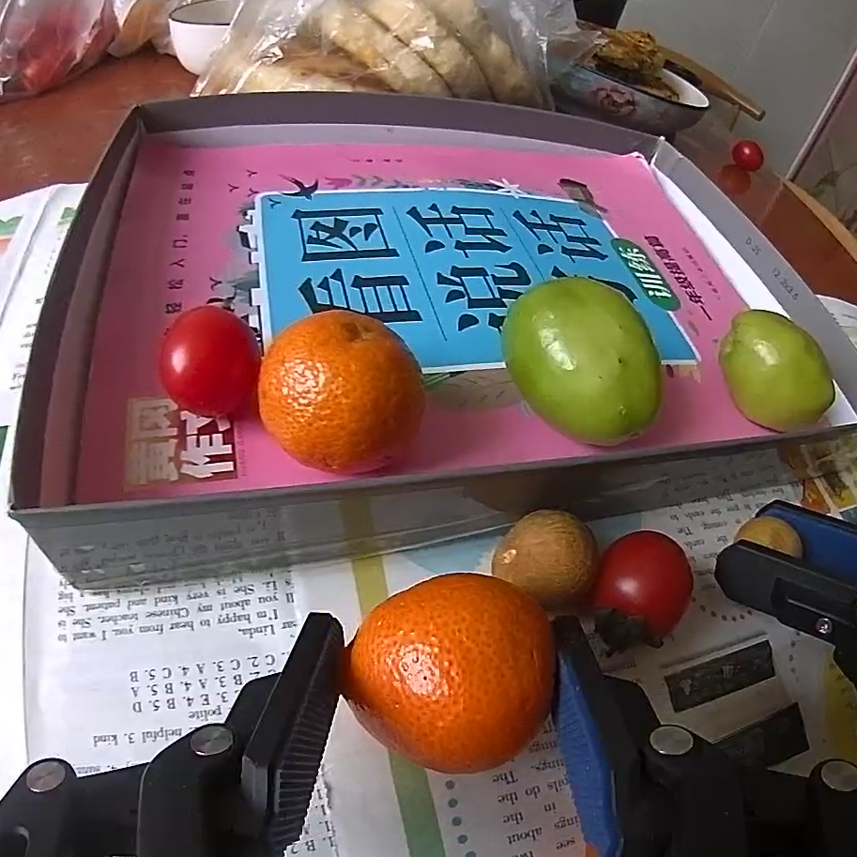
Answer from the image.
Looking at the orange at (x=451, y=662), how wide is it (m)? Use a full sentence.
The orange at (x=451, y=662) has a width of 0.039 m.
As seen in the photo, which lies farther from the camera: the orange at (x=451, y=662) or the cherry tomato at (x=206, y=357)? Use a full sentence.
Out of the orange at (x=451, y=662) and the cherry tomato at (x=206, y=357), the one further from the camera is the cherry tomato.
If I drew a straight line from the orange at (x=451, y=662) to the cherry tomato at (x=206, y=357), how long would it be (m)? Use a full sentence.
The orange at (x=451, y=662) and the cherry tomato at (x=206, y=357) sit about 0.096 m from each other.
